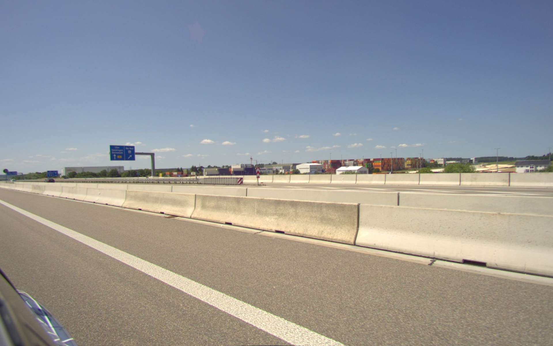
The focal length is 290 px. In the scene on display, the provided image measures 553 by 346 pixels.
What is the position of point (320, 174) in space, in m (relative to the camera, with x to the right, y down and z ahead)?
(6.56, 0.40, 39.39)

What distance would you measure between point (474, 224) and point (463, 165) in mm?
70790

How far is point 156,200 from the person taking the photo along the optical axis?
11.7 m

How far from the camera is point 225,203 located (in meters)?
8.77

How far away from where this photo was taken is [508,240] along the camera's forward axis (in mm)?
4306

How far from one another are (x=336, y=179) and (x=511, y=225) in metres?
31.8

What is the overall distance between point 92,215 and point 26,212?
3948mm

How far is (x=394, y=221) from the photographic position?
5.46 meters

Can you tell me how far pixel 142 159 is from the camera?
79.7m

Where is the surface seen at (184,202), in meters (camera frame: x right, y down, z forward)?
(-3.13, 1.07, 10.29)

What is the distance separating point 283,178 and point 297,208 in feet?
116

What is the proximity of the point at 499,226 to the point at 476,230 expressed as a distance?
0.97 ft

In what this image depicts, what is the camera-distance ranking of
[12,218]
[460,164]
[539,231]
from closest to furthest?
1. [539,231]
2. [12,218]
3. [460,164]

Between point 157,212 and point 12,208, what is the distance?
9686mm

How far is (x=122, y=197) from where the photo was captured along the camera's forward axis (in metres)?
14.1

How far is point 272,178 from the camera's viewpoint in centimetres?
4405

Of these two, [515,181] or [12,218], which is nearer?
[12,218]

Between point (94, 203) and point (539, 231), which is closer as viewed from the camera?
point (539, 231)

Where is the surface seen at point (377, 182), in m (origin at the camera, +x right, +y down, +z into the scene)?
(11.67, 1.18, 31.81)

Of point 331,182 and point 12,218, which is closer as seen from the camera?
point 12,218

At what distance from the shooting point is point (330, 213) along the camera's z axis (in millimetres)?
6353

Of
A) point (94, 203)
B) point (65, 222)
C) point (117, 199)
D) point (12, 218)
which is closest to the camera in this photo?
point (65, 222)

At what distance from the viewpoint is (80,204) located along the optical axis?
54.9 ft
